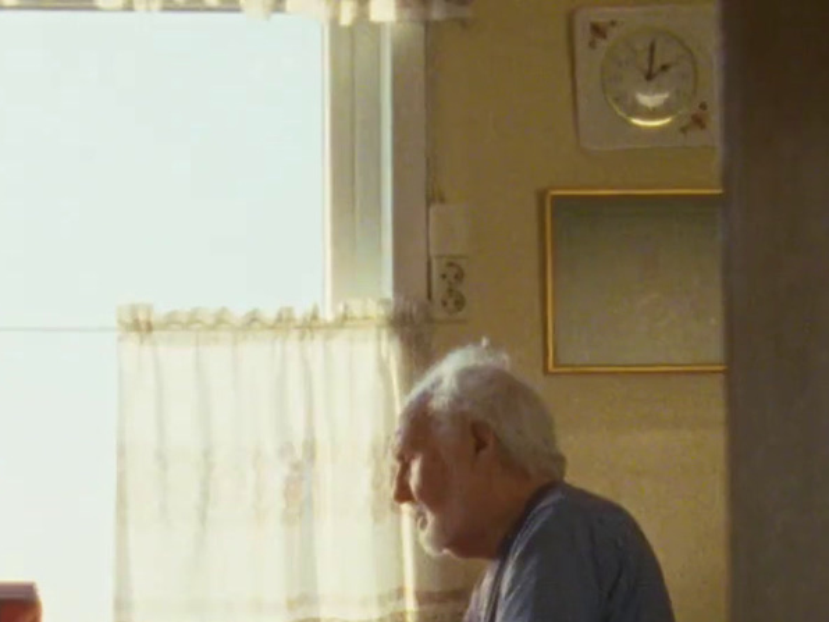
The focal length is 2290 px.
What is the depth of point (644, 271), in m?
3.330
